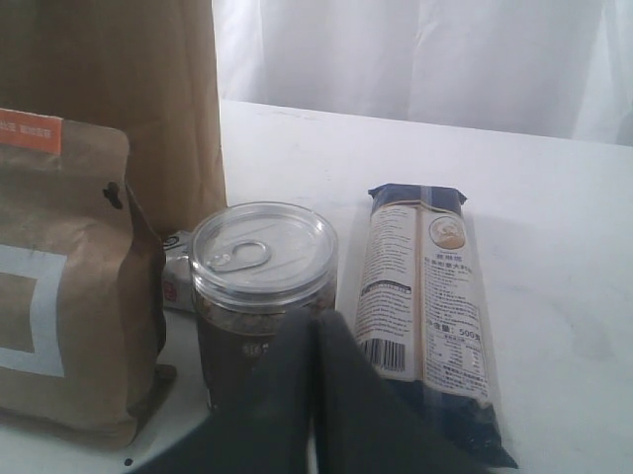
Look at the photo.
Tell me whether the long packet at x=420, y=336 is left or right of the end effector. Right!
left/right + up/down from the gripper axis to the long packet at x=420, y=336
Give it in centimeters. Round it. Move 7 centimeters to the right and 12 centimeters down.
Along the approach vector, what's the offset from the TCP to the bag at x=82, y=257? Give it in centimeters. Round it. About 12 centimeters.
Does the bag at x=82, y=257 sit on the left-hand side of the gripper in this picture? Yes.
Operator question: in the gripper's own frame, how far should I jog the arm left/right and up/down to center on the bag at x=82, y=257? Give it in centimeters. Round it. To center the bag at x=82, y=257 on the tool axis, the gripper moves 11 centimeters to the left and 3 centimeters down.
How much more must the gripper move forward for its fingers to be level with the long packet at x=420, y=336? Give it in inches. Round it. Looks like 7 inches.
